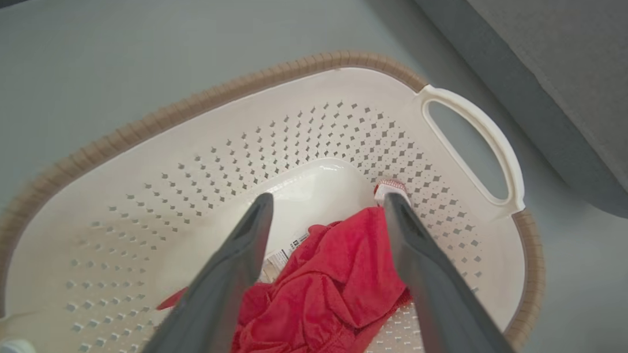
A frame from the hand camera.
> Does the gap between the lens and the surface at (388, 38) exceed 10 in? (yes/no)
yes
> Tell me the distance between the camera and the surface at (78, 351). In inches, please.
Looks like 5.8 in.
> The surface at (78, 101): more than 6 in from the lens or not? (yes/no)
yes
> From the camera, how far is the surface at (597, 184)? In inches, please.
Close to 11.5 in.
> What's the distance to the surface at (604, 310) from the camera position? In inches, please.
12.8 in, roughly.
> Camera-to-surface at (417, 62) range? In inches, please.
Approximately 15.5 in.
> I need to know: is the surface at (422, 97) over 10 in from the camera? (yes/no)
no
